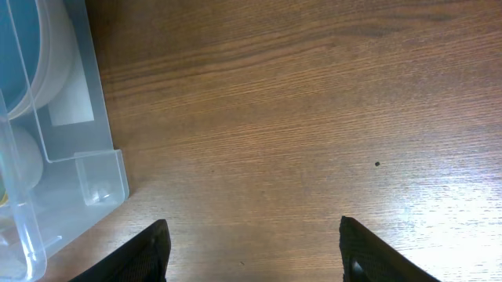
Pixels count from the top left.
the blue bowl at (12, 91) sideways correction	Left 25 centimeters
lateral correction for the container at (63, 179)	Left
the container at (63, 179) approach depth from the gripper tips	18 centimeters
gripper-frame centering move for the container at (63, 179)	Left 22 centimeters, down 10 centimeters
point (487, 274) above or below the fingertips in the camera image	Below
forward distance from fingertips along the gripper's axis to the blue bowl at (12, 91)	19 centimeters
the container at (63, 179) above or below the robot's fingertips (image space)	Above
